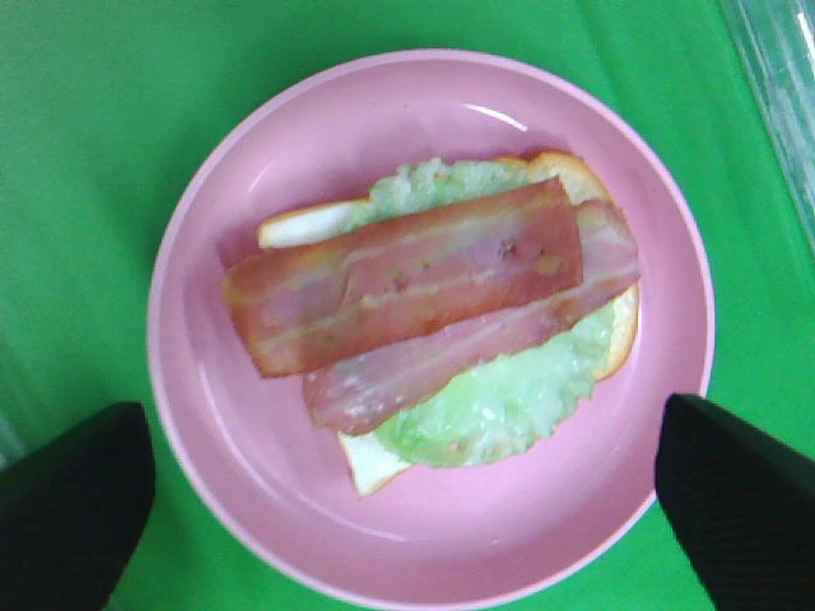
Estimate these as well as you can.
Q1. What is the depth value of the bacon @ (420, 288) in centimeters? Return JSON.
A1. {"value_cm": 22.8}

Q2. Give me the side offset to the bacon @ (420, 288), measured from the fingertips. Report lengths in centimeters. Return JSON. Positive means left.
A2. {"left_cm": -0.7}

